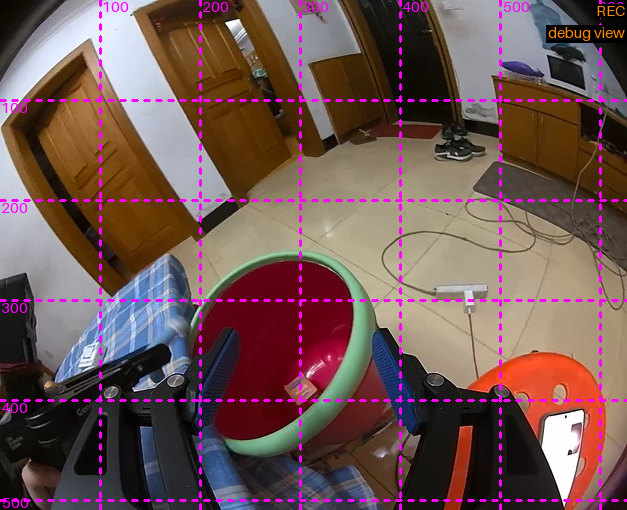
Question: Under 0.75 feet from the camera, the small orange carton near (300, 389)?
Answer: No

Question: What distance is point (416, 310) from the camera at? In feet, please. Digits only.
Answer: 2.5

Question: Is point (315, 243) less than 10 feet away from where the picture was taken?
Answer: Yes

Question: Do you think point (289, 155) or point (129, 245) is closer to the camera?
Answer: point (129, 245)

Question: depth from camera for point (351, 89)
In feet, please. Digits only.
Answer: 6.3

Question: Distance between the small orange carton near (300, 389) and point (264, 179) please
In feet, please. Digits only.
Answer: 7.0

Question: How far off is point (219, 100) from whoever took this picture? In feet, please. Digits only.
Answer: 5.4

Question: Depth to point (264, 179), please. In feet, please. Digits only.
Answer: 7.2

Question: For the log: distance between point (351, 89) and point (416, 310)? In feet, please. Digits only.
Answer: 7.4

